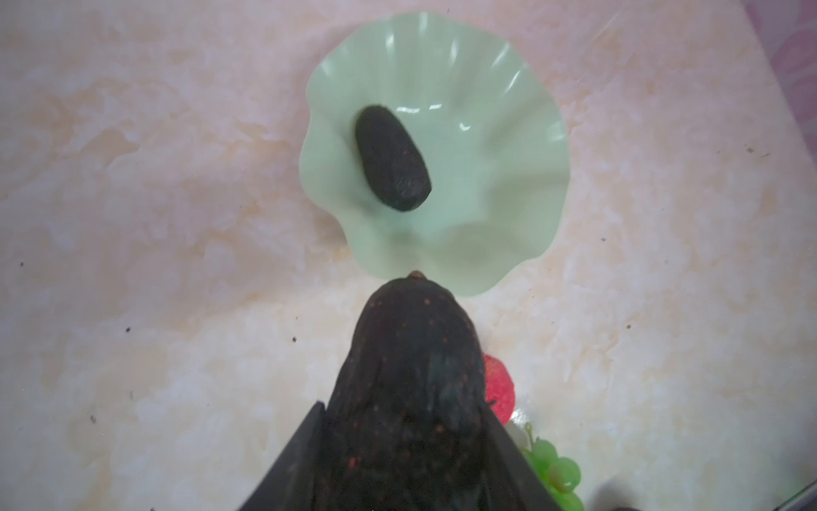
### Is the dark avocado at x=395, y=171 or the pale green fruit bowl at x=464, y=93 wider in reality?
The pale green fruit bowl.

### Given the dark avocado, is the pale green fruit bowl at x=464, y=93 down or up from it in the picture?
Up.

